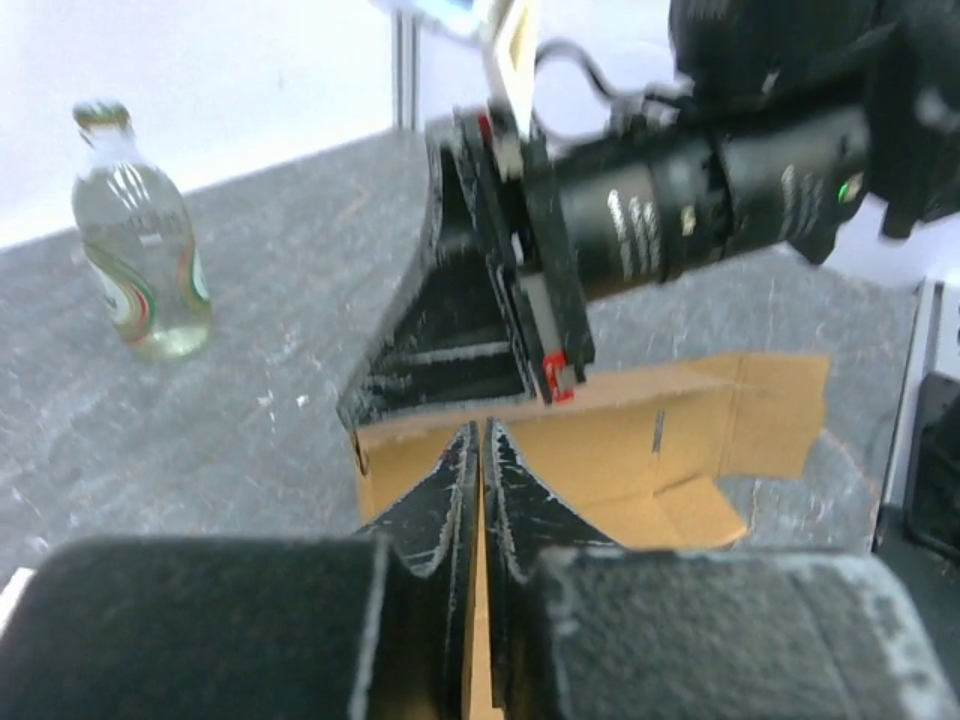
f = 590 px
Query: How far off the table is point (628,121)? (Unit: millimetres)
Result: Its height is 226 mm.
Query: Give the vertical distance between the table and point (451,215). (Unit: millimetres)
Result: It's 200 mm up.
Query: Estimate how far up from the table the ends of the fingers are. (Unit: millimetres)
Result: The drop is 176 mm.
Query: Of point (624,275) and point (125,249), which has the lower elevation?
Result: It's point (125,249).
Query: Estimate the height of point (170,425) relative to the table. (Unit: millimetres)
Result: Its height is 0 mm.
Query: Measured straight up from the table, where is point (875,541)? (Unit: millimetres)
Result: It's 0 mm up.
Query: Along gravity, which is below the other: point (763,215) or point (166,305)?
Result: Point (166,305) is lower.
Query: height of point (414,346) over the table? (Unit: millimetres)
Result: Its height is 147 mm.
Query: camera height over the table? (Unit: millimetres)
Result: It's 284 mm up.
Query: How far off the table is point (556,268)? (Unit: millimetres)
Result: It's 193 mm up.
